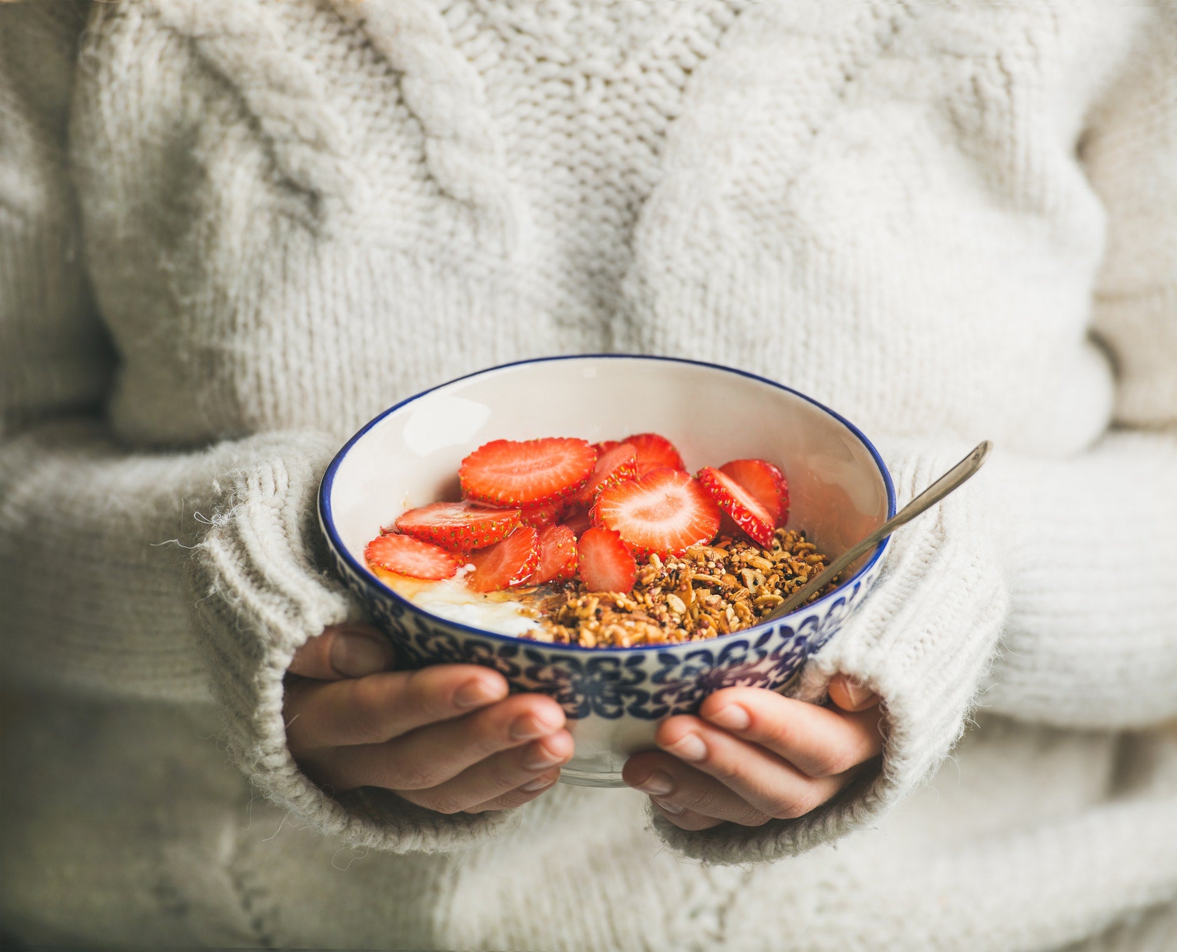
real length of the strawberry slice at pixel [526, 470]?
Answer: 3.9 cm
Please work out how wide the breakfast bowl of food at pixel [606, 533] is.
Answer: 15.4 cm
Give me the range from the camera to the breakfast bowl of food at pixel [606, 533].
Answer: 30.7 cm
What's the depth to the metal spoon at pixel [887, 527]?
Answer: 28.1 cm
